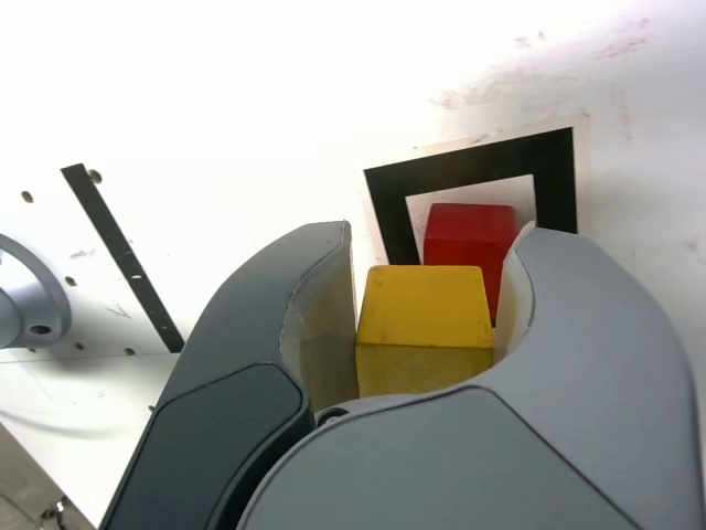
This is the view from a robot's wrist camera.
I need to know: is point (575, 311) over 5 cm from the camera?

yes

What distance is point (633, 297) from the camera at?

7.6 cm

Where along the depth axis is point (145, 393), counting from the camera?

36.9 cm

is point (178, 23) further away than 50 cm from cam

no

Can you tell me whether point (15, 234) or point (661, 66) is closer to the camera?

point (661, 66)

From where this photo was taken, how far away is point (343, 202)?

23.2 cm

